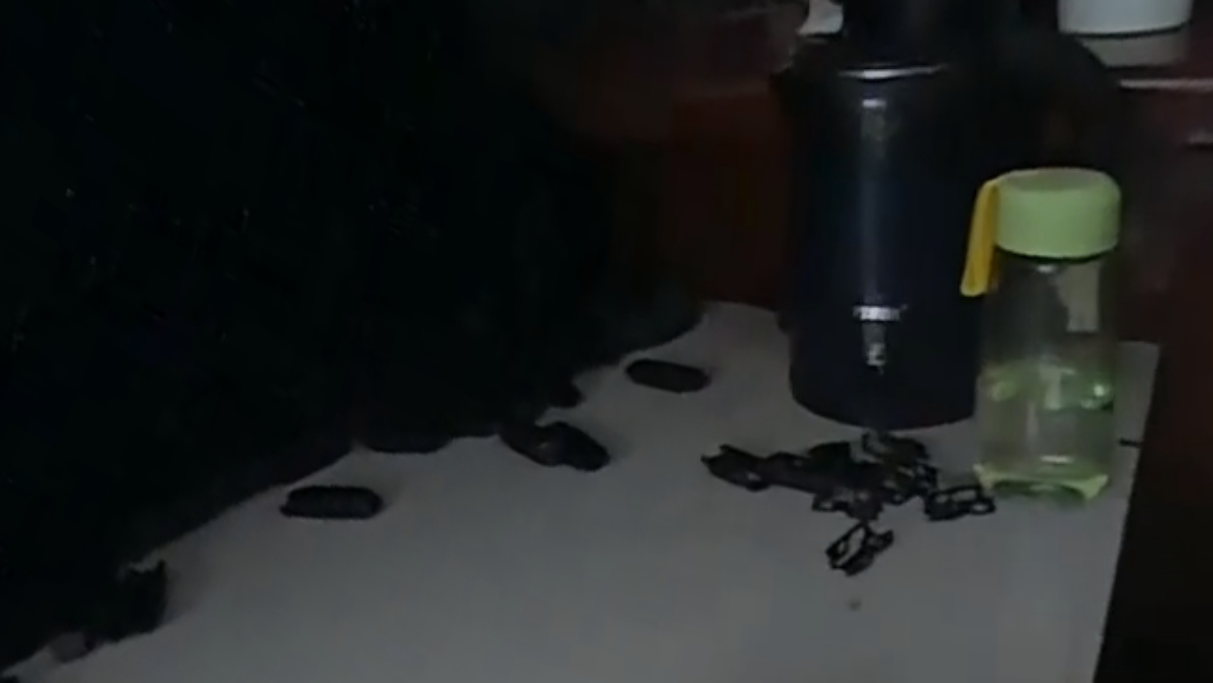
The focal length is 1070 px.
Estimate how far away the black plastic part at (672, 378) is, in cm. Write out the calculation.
Opposite edges: (625, 368), (708, 383)
Actual span ~ 6.6 cm
Span in the image = sqrt((708 - 625)**2 + (383 - 368)**2) = 84 px
Distance from the camera = focal length * actual span / span in the image = 1070 * 6.6 / 84 = 84.1 cm
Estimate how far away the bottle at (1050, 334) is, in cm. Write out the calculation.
Opposite edges: (1042, 168), (1035, 491)
Actual span ~ 18.9 cm
Span in the image = sqrt((1042 - 1035)**2 + (491 - 168)**2) = 323 px
Distance from the camera = focal length * actual span / span in the image = 1070 * 18.9 / 323 = 62.6 cm
